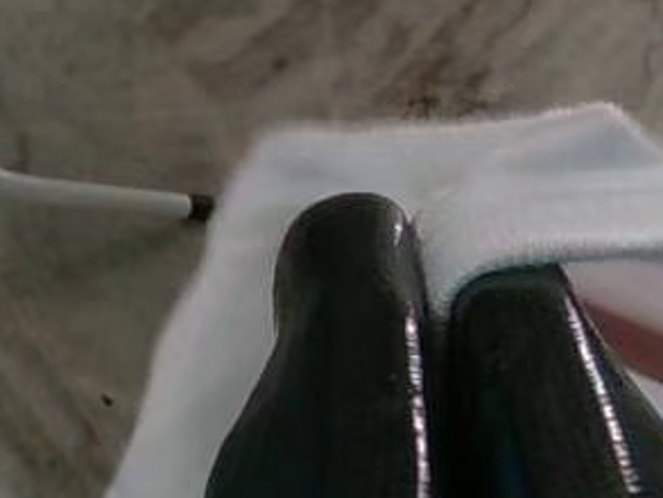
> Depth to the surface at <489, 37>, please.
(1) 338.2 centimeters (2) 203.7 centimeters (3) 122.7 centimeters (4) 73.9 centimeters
(3)
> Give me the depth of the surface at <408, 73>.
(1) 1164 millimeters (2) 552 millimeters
(1)
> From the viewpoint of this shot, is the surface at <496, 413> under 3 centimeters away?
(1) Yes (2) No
(2)
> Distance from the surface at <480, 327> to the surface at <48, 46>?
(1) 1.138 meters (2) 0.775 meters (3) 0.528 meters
(1)
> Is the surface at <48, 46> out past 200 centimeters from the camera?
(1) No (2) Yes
(1)
